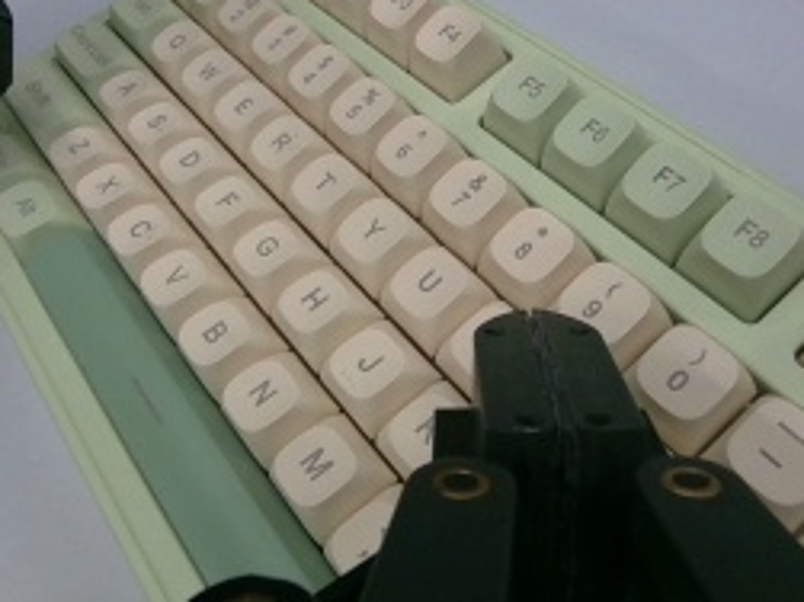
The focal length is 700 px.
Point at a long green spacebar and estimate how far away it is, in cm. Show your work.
Pixel: (241, 536)
Opposite edges: (125, 445), (204, 390)
Apparent size = sqrt((204 - 125)^2 + (445 - 390)^2) = 96 px
Real size: about 1.8 cm
Distance from the camera = focal length * real size / apparent size = 700 * 1.8 / 96 = 13.1 cm
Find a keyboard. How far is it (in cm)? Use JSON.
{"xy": [299, 171], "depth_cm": 16.2}
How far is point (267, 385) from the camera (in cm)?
13.4
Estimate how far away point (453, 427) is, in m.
0.090
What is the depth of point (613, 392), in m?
0.084
